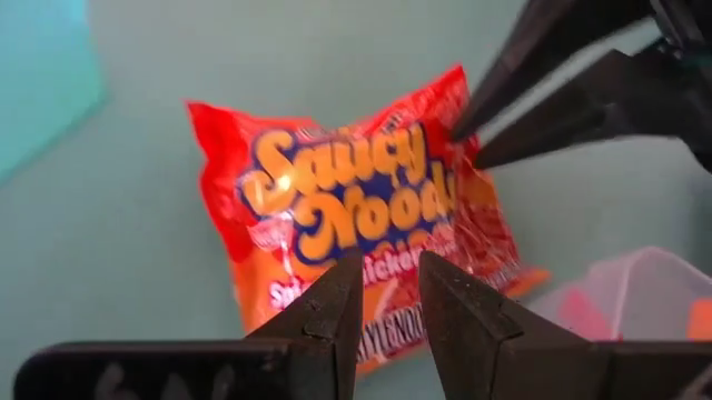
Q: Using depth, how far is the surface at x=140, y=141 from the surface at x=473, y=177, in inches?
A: 6.0
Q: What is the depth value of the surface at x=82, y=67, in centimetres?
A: 14.6
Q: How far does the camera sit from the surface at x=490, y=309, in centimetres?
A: 6.9
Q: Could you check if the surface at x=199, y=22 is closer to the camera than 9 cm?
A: no
